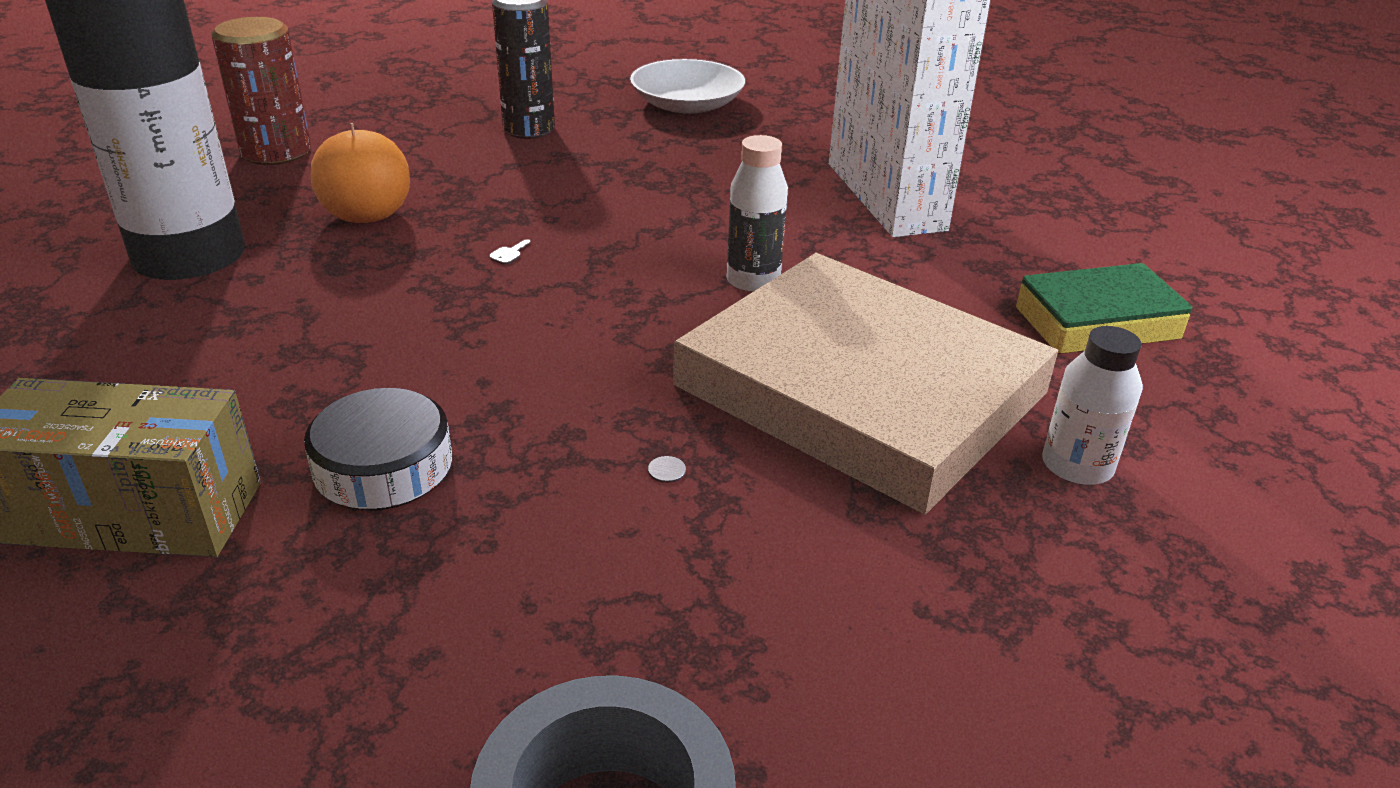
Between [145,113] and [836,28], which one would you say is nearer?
[145,113]

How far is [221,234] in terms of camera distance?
86.5cm

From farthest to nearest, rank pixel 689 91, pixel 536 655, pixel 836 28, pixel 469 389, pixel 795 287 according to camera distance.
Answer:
pixel 836 28, pixel 689 91, pixel 795 287, pixel 469 389, pixel 536 655

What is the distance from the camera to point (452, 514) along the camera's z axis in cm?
65.1

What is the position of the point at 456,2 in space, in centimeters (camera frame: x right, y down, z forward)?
(-32.7, -52.6, 145.7)

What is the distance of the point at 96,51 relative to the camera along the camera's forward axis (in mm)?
753

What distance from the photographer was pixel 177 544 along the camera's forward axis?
612 mm

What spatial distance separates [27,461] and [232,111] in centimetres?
52.7

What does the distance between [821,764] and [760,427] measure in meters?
0.26

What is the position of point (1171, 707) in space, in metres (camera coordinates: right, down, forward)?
(0.239, 0.159, 0.550)

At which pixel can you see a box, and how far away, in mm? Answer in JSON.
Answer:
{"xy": [866, 376], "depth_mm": 712}

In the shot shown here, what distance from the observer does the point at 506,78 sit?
106.4 cm

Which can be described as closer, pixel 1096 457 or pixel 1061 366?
pixel 1096 457

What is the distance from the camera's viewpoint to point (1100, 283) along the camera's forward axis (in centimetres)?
83.5

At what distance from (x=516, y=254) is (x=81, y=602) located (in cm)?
43.0

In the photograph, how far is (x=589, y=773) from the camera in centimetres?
51.1

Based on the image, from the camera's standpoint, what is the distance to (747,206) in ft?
2.71

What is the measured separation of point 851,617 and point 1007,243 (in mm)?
472
